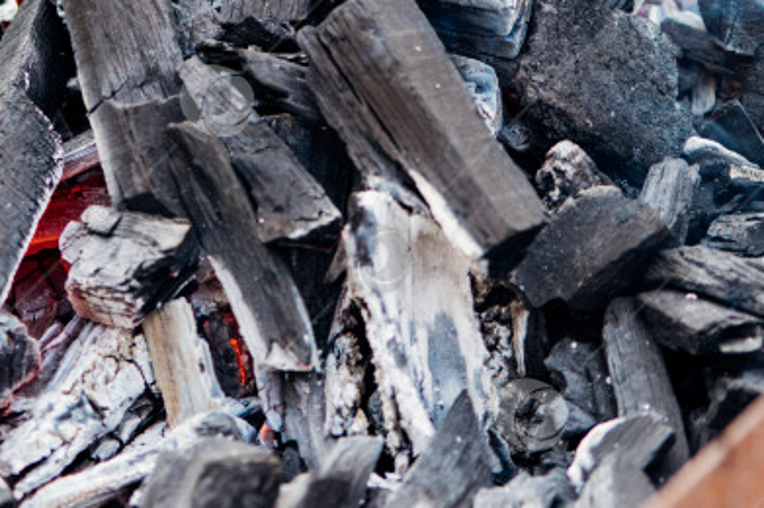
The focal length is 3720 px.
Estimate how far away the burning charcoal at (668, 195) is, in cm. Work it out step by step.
Opposite edges: (688, 163), (671, 242)
Real size ≈ 2.5 cm
Size in the image = √((688 − 671)² + (242 − 163)²) = 81 px
Distance = focal length × real size / size in the image = 3720 × 2.5 / 81 = 114.8 cm
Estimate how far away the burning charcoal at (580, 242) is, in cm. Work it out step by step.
Opposite edges: (632, 198), (535, 308)
Real size ≈ 4.5 cm
Size in the image = √((632 − 535)² + (308 − 198)²) = 147 px
Distance = focal length × real size / size in the image = 3720 × 4.5 / 147 = 113.9 cm
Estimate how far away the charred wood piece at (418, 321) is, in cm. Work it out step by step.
Opposite edges: (355, 192), (430, 441)
Real size ≈ 7.9 cm
Size in the image = √((430 − 355)² + (441 − 192)²) = 260 px
Distance = focal length × real size / size in the image = 3720 × 7.9 / 260 = 113.0 cm
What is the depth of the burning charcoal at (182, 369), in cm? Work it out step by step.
Opposite edges: (164, 304), (197, 415)
Real size ≈ 3.5 cm
Size in the image = √((197 − 164)² + (415 − 304)²) = 116 px
Distance = focal length × real size / size in the image = 3720 × 3.5 / 116 = 112.2 cm
